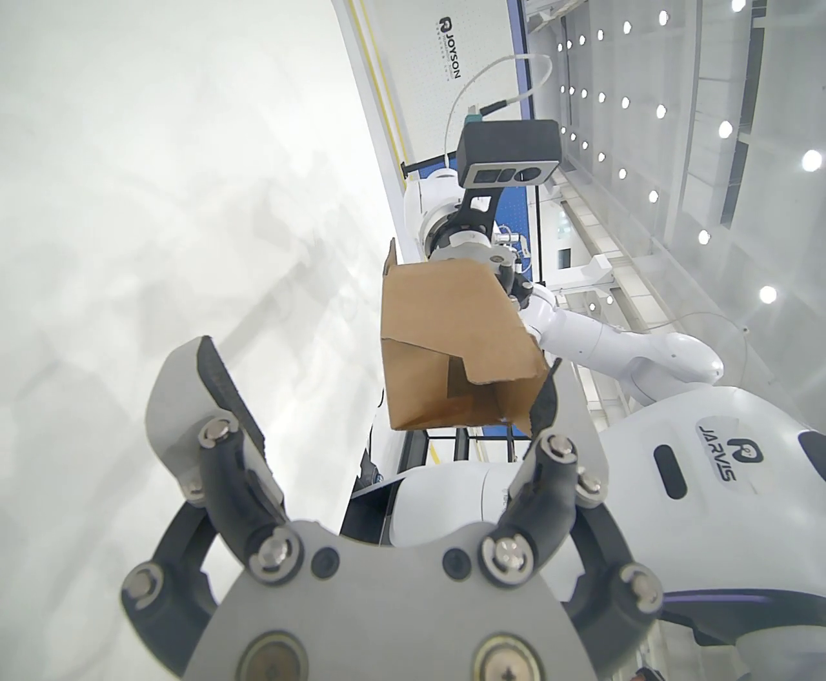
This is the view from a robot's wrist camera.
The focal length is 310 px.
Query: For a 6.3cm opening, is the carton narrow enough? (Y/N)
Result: N
